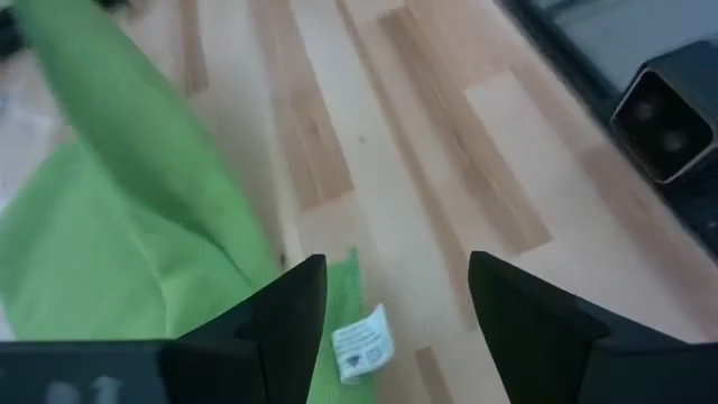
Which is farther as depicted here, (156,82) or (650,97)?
(156,82)

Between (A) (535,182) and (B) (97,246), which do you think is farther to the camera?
(B) (97,246)

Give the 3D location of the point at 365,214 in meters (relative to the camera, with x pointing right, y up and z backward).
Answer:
(0.002, -0.005, -0.215)

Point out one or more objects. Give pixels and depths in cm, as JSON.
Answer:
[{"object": "white label", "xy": [361, 343], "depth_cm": 13.7}]

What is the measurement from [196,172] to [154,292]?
0.089 m

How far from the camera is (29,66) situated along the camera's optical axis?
0.416 metres

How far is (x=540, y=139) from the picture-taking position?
203mm

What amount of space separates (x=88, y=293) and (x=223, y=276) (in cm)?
12.5

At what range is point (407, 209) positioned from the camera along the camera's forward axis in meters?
0.209

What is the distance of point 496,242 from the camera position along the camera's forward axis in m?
0.187

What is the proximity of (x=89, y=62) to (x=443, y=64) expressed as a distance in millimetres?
206

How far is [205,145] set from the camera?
0.215 m

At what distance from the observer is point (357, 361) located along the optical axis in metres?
0.135

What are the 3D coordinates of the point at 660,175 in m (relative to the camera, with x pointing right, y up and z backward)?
(0.137, 0.014, -0.165)

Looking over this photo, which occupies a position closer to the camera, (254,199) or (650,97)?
(650,97)

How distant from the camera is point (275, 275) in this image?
0.695 feet

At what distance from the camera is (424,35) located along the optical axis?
25.9 centimetres

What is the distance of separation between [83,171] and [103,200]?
0.153ft
